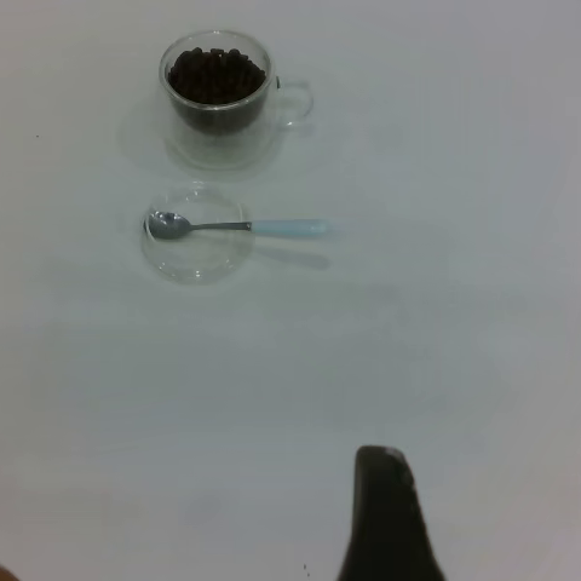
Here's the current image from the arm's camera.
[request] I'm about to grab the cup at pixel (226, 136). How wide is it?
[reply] My estimate is 11.1 cm.
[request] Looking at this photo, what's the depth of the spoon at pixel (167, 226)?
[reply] The depth is 57.0 cm.
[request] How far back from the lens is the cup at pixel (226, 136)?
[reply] Estimated at 58.9 cm.
